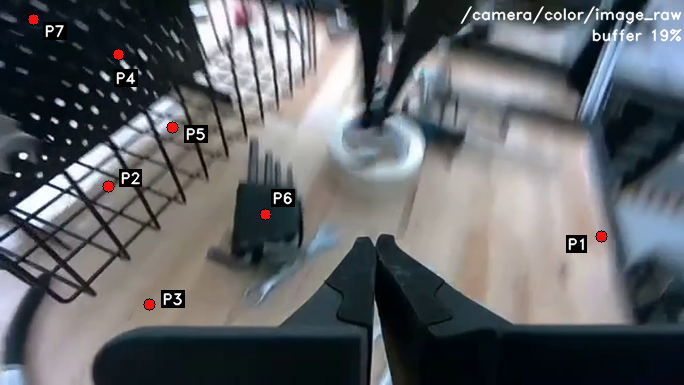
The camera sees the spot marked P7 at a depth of 10.6 inches.
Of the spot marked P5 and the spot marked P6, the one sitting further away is the spot marked P5.
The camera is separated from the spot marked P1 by 15.8 inches.
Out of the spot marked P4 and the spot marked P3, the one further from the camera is the spot marked P4.
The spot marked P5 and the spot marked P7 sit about 6.5 inches from each other.
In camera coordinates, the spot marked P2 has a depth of 14.1 inches.
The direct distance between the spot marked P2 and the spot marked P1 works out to 21.7 inches.
